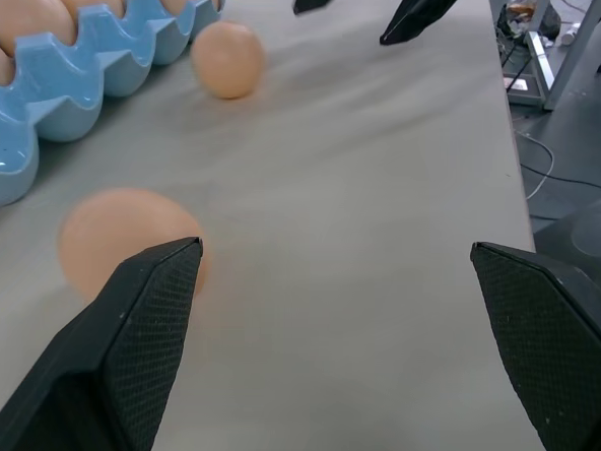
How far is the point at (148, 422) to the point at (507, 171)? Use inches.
around 7.2 in

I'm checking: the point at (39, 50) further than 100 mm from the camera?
yep

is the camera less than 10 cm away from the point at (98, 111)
nope

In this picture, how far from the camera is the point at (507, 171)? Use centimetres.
around 18.8 cm

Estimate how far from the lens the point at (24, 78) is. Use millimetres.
around 200 mm

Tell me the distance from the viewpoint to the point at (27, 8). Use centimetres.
around 21.9 cm

